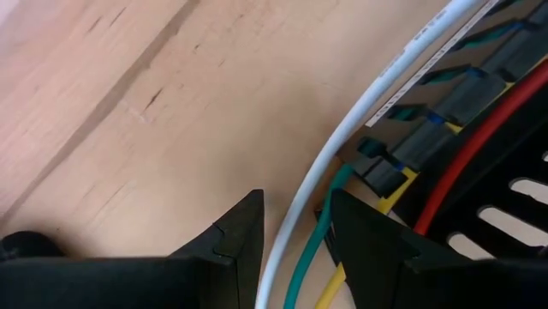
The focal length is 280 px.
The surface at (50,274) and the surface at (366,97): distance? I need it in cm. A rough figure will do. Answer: 9 cm
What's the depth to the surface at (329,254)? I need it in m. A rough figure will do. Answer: 0.11 m
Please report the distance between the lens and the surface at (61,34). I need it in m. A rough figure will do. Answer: 0.10 m
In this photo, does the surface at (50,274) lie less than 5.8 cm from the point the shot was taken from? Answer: Yes
